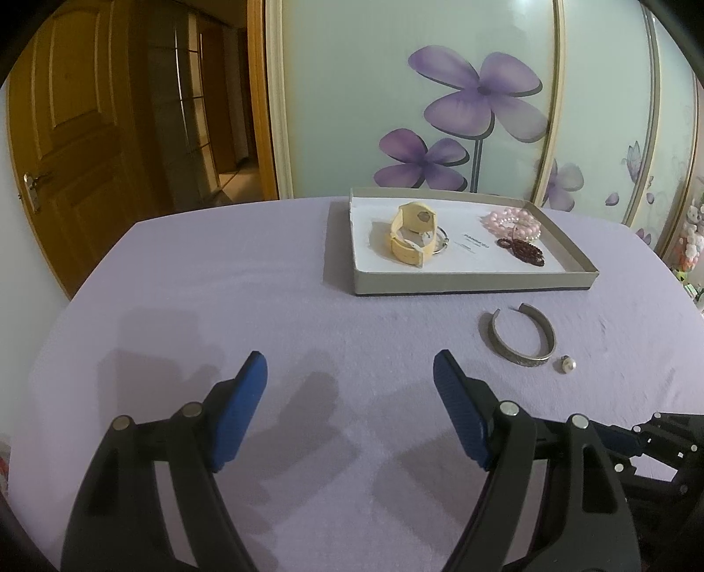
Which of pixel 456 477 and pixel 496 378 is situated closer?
pixel 456 477

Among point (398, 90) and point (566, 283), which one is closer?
point (566, 283)

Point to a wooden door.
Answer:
(66,132)

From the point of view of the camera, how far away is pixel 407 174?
0.695 m

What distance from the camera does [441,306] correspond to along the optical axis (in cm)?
22.5

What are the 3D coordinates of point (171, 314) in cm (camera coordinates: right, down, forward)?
(-17.1, 2.6, 21.6)

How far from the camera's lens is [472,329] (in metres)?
0.205

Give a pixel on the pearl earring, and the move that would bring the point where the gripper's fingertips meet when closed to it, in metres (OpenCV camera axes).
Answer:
[566, 364], offset (0.177, 0.028, 0.032)

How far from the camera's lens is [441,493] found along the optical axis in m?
0.114

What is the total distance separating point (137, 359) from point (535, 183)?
104.5cm

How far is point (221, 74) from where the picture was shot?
7.031 feet

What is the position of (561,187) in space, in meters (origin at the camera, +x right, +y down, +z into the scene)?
(0.791, -0.376, 0.737)

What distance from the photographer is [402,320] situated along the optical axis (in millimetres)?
214

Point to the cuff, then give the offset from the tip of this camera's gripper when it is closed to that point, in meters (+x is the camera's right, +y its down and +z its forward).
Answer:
(519, 337), offset (0.144, 0.008, 0.066)

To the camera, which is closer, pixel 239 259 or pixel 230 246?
pixel 239 259

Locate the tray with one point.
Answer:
(471, 282)

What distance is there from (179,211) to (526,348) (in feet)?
6.907

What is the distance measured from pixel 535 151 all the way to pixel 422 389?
861mm

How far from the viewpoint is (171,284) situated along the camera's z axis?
250 mm

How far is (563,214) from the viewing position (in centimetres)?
40.6
